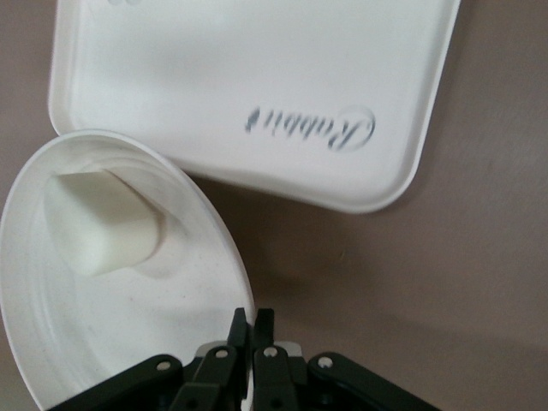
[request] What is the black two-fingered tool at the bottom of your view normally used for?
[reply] It is used for grasping and holding objects.
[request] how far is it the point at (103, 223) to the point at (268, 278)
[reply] About 110 mm
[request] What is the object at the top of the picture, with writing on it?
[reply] It is a white tray with rounded corners.
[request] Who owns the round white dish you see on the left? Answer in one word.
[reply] Unknown
